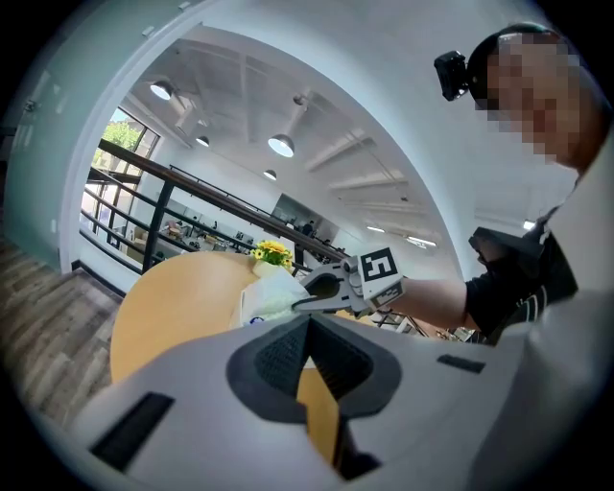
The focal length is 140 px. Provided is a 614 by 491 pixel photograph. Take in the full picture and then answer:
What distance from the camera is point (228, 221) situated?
5.53 m

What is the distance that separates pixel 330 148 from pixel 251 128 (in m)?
2.52

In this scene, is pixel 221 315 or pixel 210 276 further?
pixel 210 276

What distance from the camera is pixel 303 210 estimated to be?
241.84 inches

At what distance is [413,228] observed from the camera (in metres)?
4.34

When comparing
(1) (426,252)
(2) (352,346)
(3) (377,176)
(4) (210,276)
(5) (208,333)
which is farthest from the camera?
(1) (426,252)

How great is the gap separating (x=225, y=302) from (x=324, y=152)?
4.49m

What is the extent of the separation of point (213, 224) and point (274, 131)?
4.45 m

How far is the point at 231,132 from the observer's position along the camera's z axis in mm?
3860

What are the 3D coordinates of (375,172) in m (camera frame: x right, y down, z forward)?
(1.804, -1.892, 3.363)

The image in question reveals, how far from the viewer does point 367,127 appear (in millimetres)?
935

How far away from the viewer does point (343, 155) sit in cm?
343.3

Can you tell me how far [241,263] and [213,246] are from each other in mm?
4891

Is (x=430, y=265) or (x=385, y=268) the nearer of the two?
(x=385, y=268)

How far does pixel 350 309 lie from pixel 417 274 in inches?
222.16

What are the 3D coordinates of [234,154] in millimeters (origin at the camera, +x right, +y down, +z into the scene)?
(-2556, -3167, 4342)

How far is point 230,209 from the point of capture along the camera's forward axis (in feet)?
2.62

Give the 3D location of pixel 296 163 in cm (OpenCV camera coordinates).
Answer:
(-37.1, -303.7, 502.6)

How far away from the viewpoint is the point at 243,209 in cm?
82.0

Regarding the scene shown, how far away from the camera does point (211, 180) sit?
449.8 cm

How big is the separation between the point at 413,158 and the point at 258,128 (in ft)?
14.42

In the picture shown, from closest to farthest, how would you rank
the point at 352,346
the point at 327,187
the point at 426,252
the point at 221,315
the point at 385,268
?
the point at 352,346 < the point at 385,268 < the point at 221,315 < the point at 426,252 < the point at 327,187

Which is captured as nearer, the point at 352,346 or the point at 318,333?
the point at 352,346
